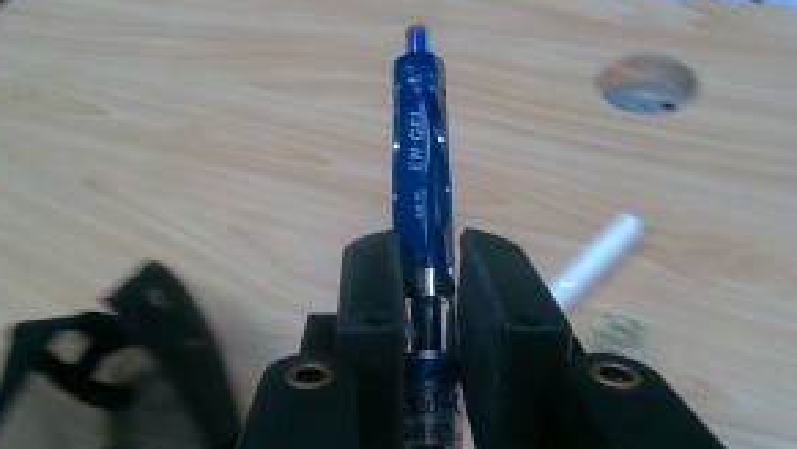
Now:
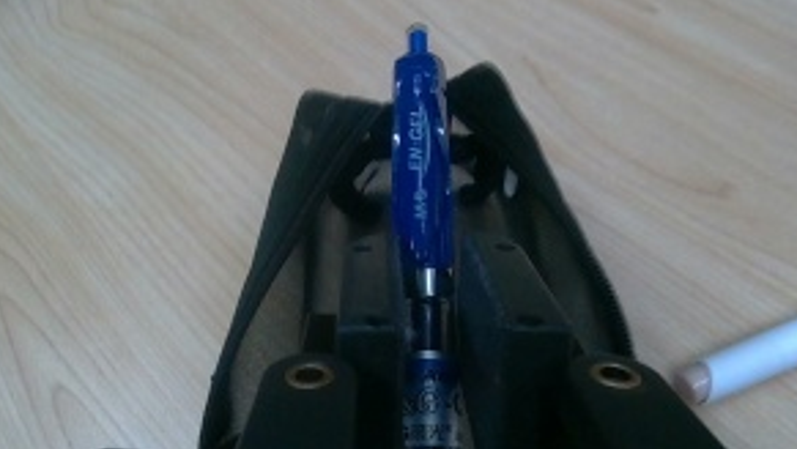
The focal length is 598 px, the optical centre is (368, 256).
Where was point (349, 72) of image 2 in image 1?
[98, 282]
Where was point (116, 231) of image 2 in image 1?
out of view
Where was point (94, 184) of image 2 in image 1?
out of view
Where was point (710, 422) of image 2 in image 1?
out of view
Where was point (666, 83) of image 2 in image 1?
[345, 215]
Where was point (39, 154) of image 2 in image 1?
out of view
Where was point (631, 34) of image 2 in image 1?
[314, 185]
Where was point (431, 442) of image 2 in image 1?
on the gripper
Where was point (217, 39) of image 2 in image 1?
out of view
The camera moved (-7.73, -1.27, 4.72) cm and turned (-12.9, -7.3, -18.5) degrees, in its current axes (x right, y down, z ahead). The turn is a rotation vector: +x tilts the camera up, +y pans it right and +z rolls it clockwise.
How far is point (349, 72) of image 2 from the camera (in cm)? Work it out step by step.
Match in image 1: (98, 282)
Lens distortion: small
Without the rotation = (98, 282) rotated by (12.9, 7.3, 18.5) degrees = (205, 76)
Disparity in x = 205 - 349 = -144 px
Pixels from centre = 205 - 368 = -163 px
Depth = (focal length * move right - pixels from centre * move ahead) / disparity = (598 * (-7.73) - (-163) * 4.72) / (-144) = (-4622.54 - (-769.36)) / (-144) = -3853.18 / (-144) = 26.8 cm
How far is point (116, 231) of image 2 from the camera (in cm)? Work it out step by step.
Match in image 1: out of view, so can't triangulate
Depth ~ 24.0 cm
